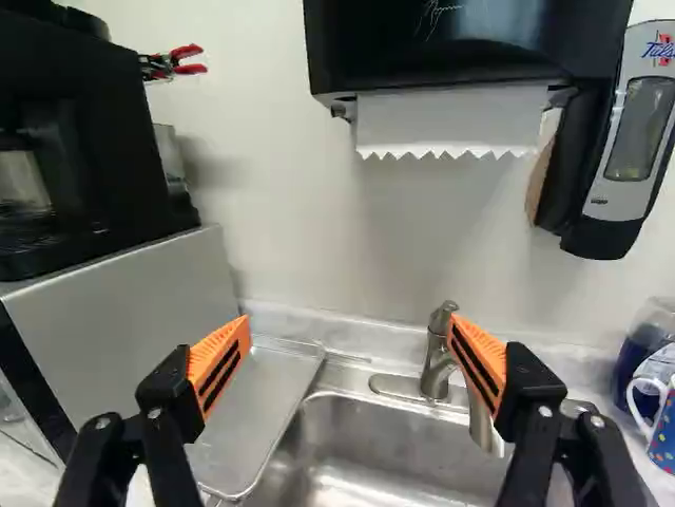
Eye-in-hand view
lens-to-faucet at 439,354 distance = 444 mm
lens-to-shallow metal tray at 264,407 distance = 490 mm
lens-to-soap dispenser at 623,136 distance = 309 mm
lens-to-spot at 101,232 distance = 360 mm
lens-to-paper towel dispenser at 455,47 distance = 230 mm
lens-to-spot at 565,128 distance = 370 mm
